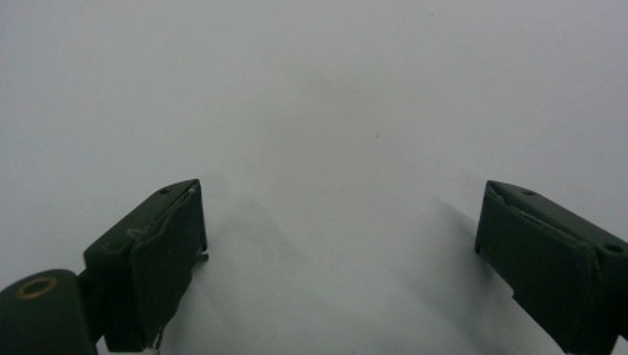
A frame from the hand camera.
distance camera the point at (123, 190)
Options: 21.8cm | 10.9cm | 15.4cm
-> 10.9cm
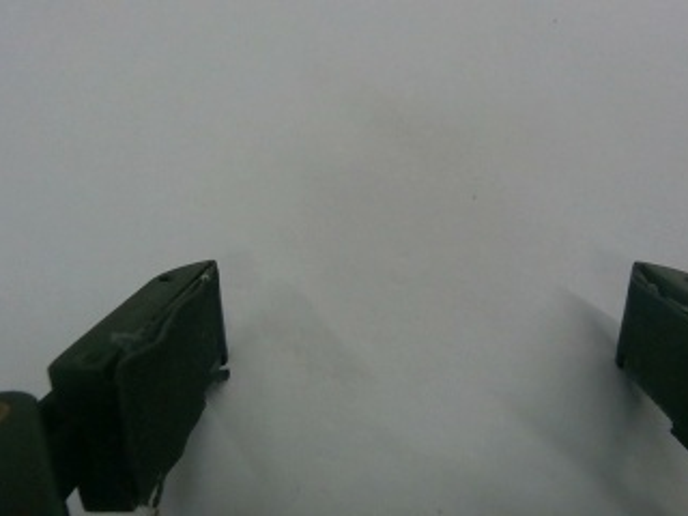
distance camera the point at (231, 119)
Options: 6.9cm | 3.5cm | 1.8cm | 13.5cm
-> 13.5cm
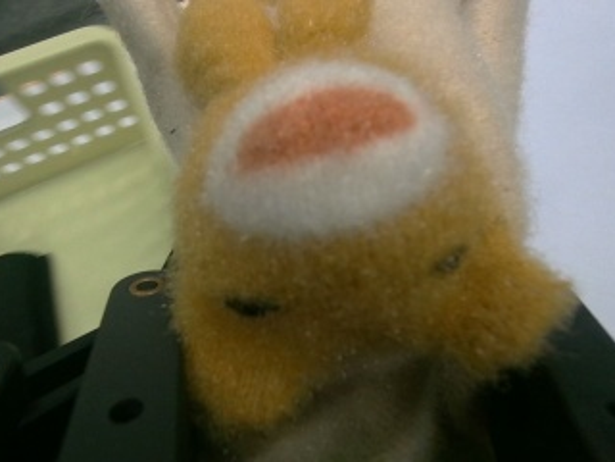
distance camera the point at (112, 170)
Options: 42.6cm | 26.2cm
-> 26.2cm
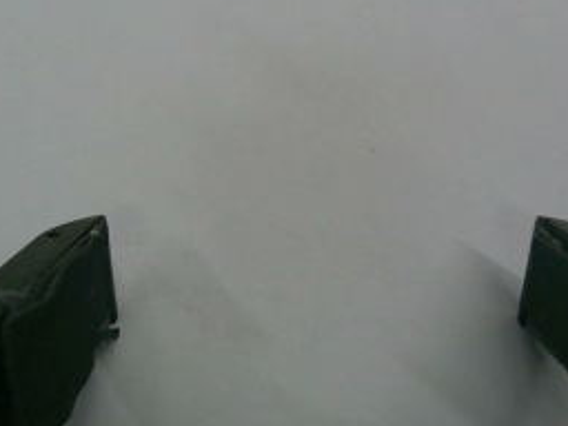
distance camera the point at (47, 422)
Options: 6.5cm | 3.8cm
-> 6.5cm
